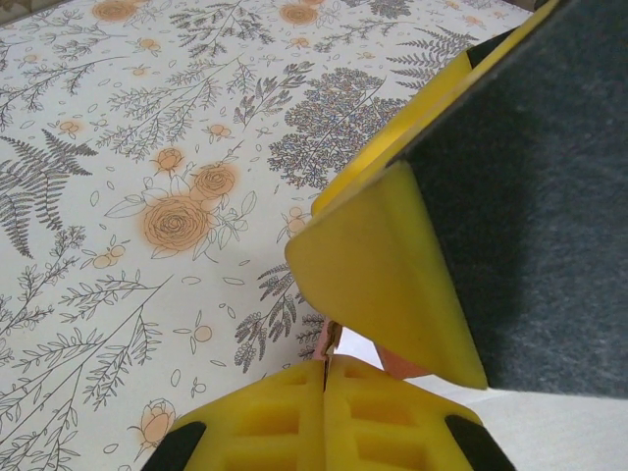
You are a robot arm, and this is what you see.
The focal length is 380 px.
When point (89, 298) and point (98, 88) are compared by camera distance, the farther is point (98, 88).
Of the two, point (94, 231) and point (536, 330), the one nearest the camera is point (536, 330).
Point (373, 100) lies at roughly 33.4cm from the camera.
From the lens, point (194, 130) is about 29.3cm away.
